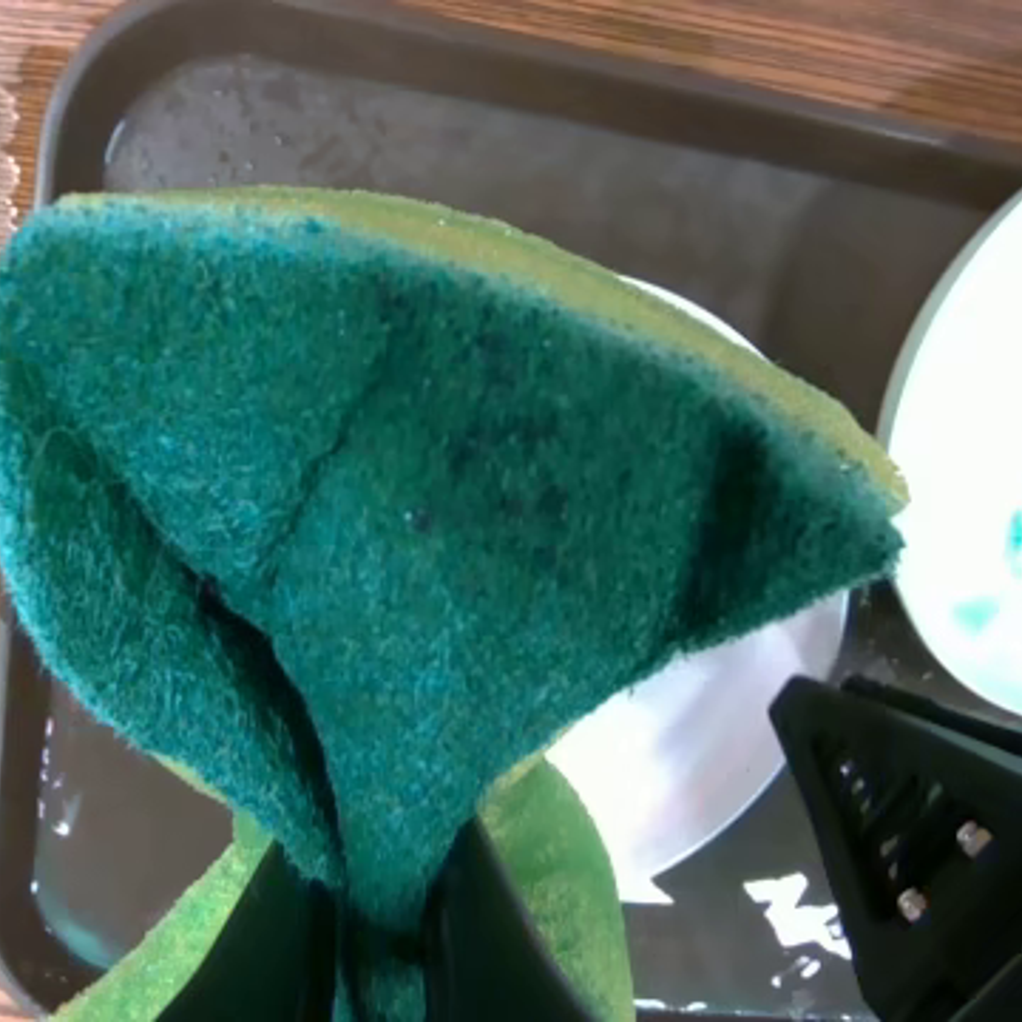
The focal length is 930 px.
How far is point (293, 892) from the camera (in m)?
0.07
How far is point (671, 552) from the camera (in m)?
0.07
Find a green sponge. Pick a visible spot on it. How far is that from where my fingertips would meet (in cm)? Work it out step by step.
Where the fingertips would meet: at (379, 839), depth ~ 9.5 cm
Green sponge: at (418, 540), depth ~ 7.1 cm
Forward = object depth - fingertip depth = 7.1 - 9.5 = -2.4 cm
Right of the fingertips ~ 0.3 cm
Down from the fingertips ~ -3.2 cm
Straight-line distance = sqrt(forward**2 + right**2 + down**2) = sqrt((-2.4)**2 + 0.3**2 + (-3.2)**2) = 4.0 cm
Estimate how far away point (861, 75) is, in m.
0.25
